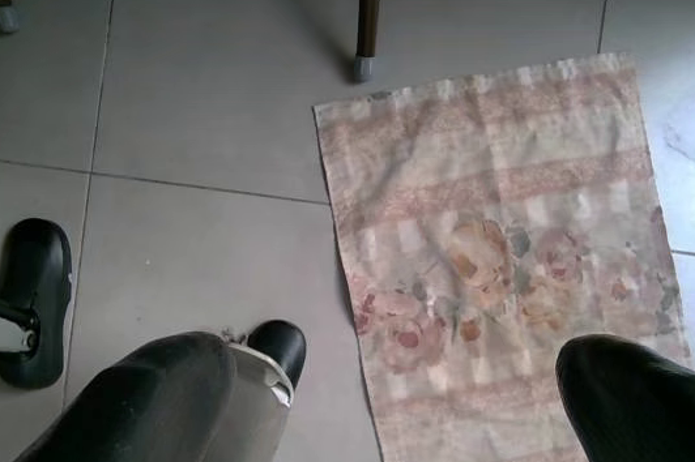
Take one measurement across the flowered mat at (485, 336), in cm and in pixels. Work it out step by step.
Real size ~ 40.2 cm
Edges: (360, 362), (679, 298)
Size in pixels = sqrt((679 - 360)**2 + (362 - 298)**2) = 325 px
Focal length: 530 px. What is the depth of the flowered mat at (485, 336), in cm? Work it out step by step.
Distance from the camera = focal length * real size / size in pixels = 530 * 40.2 / 325 = 65.6 cm
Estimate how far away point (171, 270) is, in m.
0.623
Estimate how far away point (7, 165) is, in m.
0.619
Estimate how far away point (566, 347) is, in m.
0.103
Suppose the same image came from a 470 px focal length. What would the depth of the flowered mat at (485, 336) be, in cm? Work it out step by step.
Distance from the camera = focal length * real size / size in pixels = 470 * 40.2 / 325 = 58.1 cm
